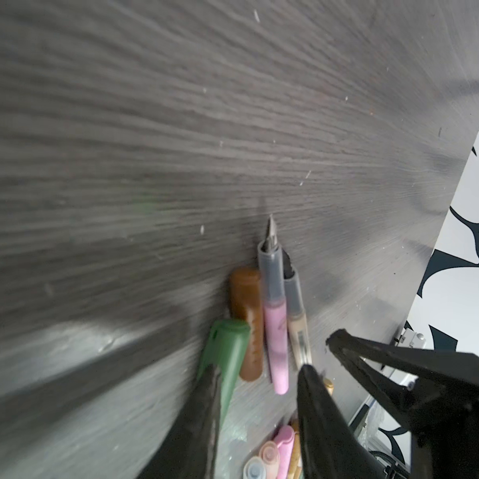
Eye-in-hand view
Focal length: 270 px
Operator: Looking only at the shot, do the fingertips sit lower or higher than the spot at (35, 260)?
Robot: lower
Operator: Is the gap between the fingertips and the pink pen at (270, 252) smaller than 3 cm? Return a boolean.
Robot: false
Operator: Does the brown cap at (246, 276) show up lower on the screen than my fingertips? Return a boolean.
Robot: false
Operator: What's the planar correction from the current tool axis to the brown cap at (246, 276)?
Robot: left: 0.3 cm and up: 2.3 cm
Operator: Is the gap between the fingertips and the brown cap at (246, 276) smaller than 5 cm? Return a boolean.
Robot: true
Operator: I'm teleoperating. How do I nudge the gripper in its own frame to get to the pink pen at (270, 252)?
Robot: right: 0.7 cm, up: 2.9 cm and forward: 3.5 cm
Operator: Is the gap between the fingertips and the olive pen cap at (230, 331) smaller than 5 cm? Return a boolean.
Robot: true
